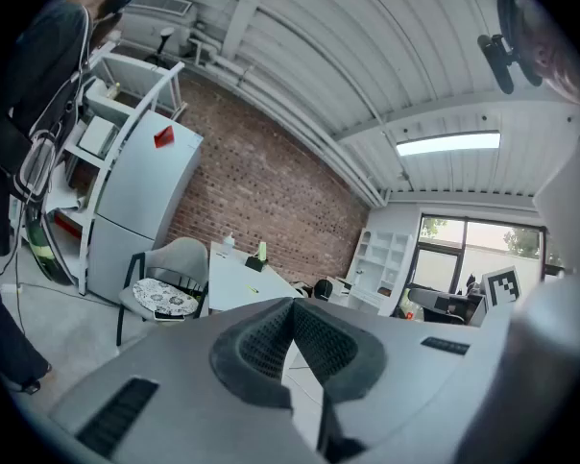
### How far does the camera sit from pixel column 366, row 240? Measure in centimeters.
292 cm

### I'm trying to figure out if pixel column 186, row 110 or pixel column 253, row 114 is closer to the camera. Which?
Pixel column 186, row 110

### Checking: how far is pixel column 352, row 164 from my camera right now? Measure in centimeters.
208 cm

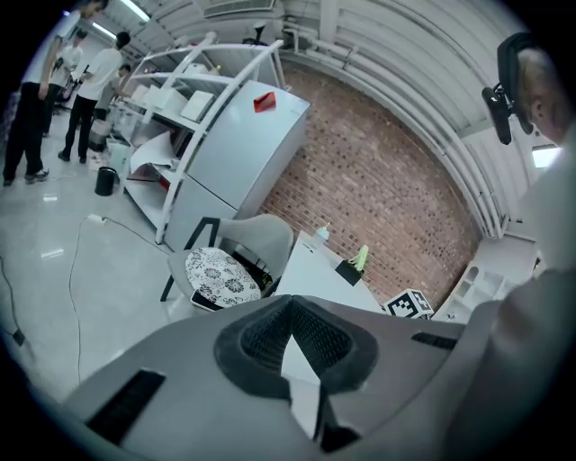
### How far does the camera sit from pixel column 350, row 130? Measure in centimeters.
121 cm

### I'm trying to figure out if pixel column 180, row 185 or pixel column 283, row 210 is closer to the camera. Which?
Pixel column 180, row 185

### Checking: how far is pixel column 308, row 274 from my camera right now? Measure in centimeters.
50 cm

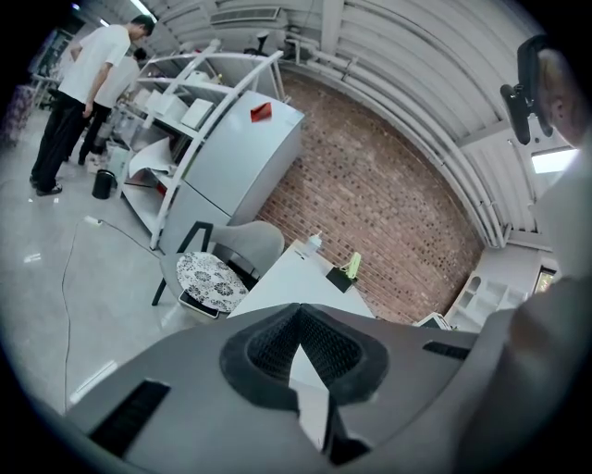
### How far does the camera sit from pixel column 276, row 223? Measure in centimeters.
147 cm

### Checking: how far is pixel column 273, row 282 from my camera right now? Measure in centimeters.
40 cm

